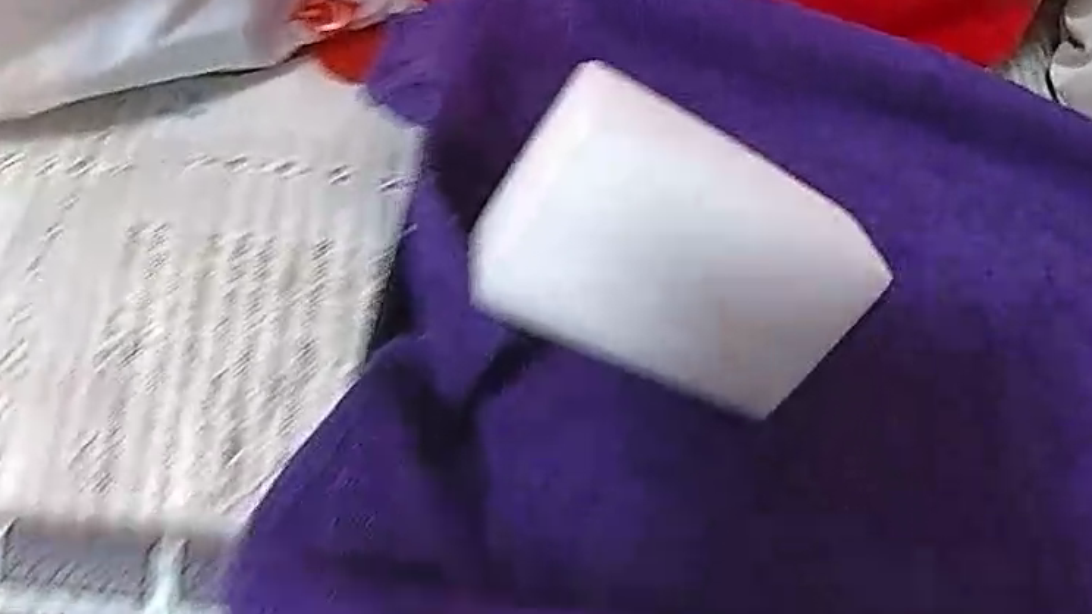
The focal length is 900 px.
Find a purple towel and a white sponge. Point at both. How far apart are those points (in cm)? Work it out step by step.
Purple towel: pixel (504, 503), depth ≈ 20.6 cm
White sponge: pixel (634, 238), depth ≈ 18.2 cm
Offset across the image ≈ 6.4 cm
Depth offset = 20.6 - 18.2 = 2.4 cm
Straight-line distance = sqrt(offset across the image^2 + depth offset^2) = sqrt(6.4^2 + 2.4^2) = 6.8 cm
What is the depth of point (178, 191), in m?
0.228
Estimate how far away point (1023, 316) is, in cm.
27.7
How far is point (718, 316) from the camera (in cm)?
19.8
